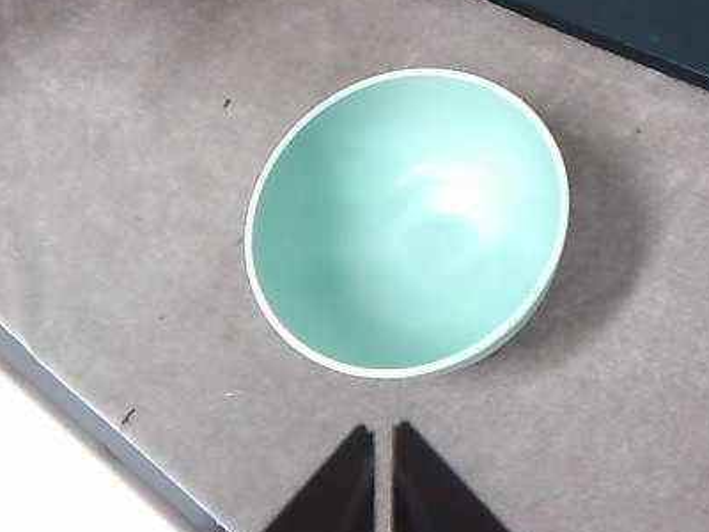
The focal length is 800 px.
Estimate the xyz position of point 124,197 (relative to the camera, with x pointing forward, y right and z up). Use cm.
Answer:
(40.2, -11.4, 3.4)

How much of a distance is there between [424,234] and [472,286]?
0.106ft

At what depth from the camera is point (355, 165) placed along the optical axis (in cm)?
33.6

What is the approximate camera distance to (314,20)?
40.1cm

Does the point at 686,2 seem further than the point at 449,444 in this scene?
Yes

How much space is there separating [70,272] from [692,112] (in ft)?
0.963

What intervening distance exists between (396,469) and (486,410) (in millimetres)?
208

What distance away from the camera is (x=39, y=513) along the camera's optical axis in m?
0.355

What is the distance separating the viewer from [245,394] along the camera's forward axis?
34.3cm

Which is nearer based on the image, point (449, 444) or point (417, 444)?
point (417, 444)

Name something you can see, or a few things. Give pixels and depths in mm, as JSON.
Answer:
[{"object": "empty teal bowl", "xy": [406, 219], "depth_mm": 343}]

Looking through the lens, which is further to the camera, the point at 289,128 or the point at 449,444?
the point at 289,128

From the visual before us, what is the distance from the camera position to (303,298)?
312 mm

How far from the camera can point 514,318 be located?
0.267 metres

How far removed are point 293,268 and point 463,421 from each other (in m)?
0.089

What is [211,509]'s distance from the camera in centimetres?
32.9

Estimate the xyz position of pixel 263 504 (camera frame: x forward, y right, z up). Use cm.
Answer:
(32.3, -3.6, -9.6)

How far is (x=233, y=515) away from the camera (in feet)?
1.068
